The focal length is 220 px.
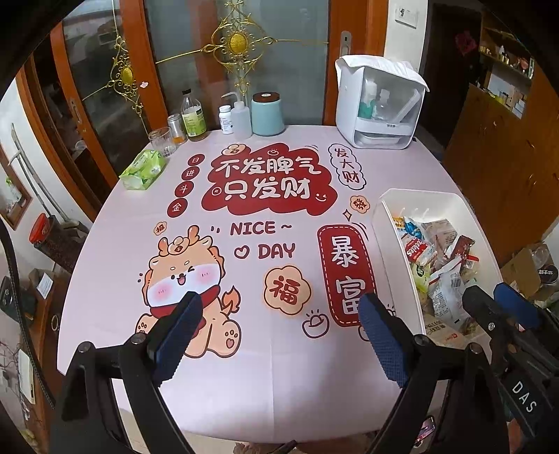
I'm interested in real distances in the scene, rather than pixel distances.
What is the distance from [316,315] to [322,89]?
725mm

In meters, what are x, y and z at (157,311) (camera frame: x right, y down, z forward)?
(-0.222, 0.138, 0.335)

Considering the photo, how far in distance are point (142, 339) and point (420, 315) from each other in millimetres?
311

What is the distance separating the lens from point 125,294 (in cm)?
35.0

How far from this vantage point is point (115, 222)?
466 millimetres

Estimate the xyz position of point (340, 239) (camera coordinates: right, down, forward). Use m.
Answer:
(0.124, 0.004, 0.417)

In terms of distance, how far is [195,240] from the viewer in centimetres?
42.5

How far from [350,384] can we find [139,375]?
319 mm

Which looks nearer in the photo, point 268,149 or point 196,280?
point 196,280

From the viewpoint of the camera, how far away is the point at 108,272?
0.38 meters

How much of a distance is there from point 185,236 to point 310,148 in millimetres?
439

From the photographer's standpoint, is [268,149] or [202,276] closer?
[202,276]

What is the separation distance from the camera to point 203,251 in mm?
409

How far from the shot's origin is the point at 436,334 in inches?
8.79

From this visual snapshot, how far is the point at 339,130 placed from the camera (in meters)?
0.69

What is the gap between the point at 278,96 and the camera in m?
0.58

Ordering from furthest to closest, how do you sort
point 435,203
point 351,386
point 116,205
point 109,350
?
point 116,205
point 435,203
point 351,386
point 109,350

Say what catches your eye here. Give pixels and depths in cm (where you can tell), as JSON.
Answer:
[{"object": "teal canister", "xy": [267, 113], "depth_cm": 59.2}, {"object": "white lidded box", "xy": [379, 105], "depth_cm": 50.1}, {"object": "green tissue pack", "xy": [143, 169], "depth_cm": 53.3}, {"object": "glass", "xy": [160, 140]}, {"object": "snack packets", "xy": [437, 255], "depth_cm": 33.3}, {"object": "bin", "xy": [380, 223], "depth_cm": 38.5}]
